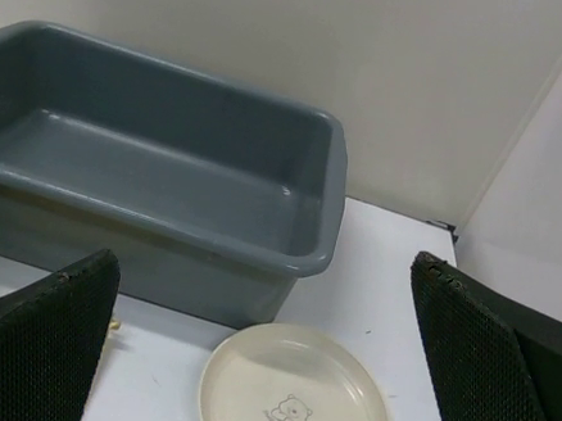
**How big is the gap between the gripper tips and the cream plate @ (297, 412) (inches)? Number only. Write 'null' for anything that's not in the picture.**
16.3

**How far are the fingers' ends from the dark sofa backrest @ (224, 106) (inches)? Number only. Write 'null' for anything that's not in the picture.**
null

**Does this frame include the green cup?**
no

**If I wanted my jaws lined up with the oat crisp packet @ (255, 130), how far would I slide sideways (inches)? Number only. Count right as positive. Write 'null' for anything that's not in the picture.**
null

